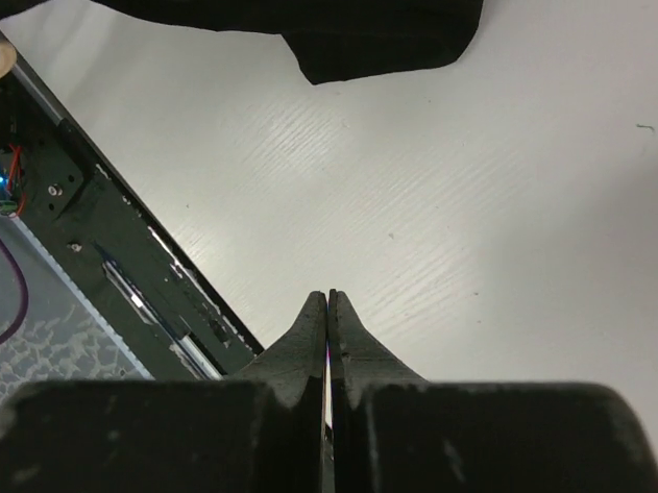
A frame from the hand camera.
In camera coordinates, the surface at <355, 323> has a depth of 111 mm.
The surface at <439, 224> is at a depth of 300 mm.
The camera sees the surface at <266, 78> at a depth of 312 mm.
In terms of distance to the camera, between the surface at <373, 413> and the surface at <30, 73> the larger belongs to the surface at <30, 73>.
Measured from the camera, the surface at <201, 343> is 402 mm away.
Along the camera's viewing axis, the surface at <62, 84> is 372 mm out.
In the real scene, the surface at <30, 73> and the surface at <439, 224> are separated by 361 mm, point to point.
